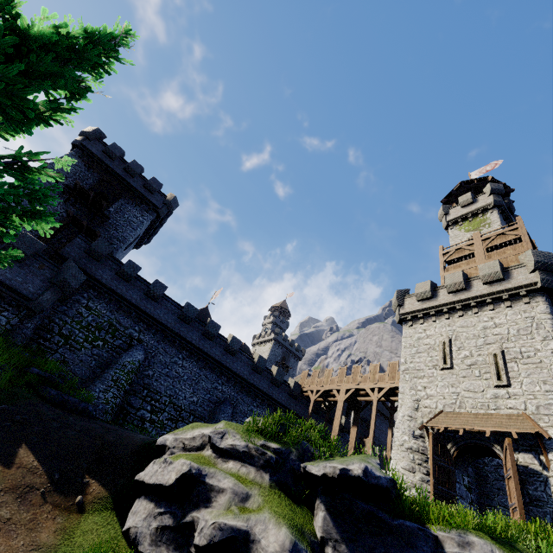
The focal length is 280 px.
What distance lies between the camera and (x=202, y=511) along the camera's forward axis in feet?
28.0

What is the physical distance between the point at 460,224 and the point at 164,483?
36386mm

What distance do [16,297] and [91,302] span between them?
557 centimetres

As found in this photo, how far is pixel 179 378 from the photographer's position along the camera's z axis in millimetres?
26281

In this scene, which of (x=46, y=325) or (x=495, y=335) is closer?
(x=495, y=335)

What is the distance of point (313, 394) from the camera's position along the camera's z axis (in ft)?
104

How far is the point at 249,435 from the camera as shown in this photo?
33.8 ft

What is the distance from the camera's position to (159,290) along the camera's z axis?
26.7m

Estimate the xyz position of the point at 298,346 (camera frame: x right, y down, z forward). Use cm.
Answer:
(600, 1918, 7531)

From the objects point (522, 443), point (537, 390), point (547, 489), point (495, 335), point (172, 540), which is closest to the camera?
point (172, 540)

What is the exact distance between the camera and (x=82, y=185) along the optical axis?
27.8 metres

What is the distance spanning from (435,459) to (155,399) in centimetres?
2152

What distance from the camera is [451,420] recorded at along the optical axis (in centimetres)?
1694

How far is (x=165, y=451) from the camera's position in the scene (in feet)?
36.8

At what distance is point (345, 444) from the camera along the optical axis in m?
34.8

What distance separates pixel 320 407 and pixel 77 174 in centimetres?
3784

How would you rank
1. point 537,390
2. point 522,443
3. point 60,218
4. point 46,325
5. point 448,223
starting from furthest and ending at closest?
1. point 448,223
2. point 60,218
3. point 46,325
4. point 537,390
5. point 522,443

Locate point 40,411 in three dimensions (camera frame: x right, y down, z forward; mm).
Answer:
(-11865, 6790, 13883)

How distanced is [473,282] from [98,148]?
1514 inches

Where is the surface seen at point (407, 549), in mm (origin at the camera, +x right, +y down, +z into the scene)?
(3710, 7726, 7836)

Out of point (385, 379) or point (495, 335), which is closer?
point (495, 335)

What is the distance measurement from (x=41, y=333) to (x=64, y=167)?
23.0 metres

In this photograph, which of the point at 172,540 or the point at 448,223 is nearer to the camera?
the point at 172,540
